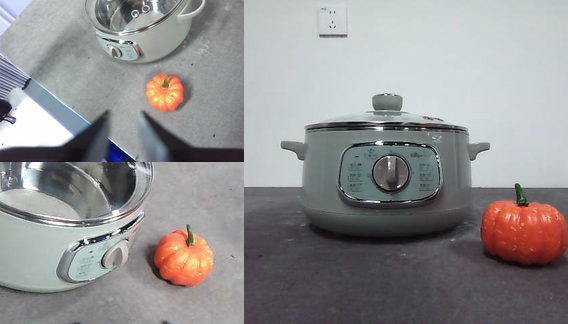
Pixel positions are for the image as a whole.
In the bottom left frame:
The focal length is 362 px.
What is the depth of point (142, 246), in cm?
54.1
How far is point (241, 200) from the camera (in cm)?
70.4
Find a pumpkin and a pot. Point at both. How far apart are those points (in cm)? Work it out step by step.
Pumpkin: at (184, 258), depth ≈ 48.2 cm
Pot: at (3, 248), depth ≈ 35.8 cm
Difference across the image ≈ 20.0 cm
Depth difference = 48.2 - 35.8 = 12.4 cm
Distance = √(difference across the image² + depth difference²) = √(20.0² + 12.4²) = 23.5 cm
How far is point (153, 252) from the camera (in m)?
0.541
